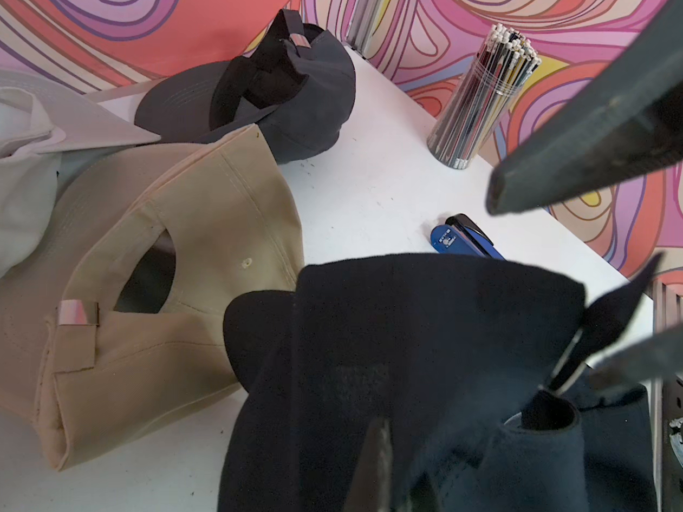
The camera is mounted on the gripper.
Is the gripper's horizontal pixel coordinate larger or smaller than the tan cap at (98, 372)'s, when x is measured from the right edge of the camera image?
Smaller.

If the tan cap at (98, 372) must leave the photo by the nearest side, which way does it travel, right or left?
Left.

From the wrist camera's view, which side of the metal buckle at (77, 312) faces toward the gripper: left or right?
Right.

